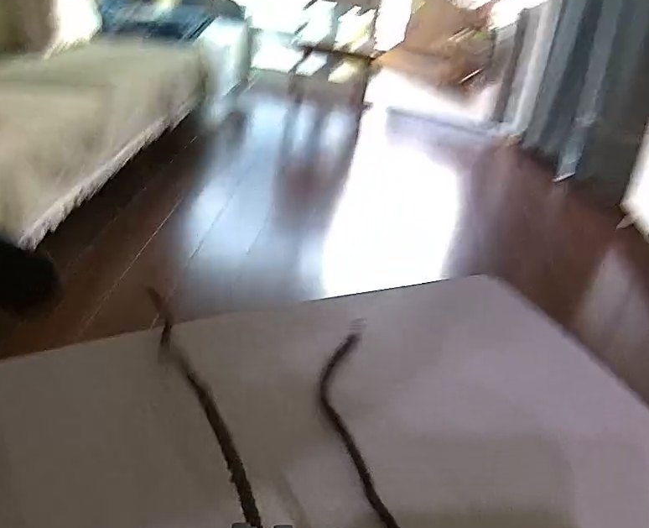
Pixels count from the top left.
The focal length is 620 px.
Tell me the distance from the camera to the spot at [516, 63]. 3.85 metres
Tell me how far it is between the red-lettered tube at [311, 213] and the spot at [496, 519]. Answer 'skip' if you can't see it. skip
Point to a covered sofa, then give the depth in m. Answer 'skip' if you can't see it. [53, 105], 1.53 metres
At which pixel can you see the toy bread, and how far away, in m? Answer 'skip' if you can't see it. skip
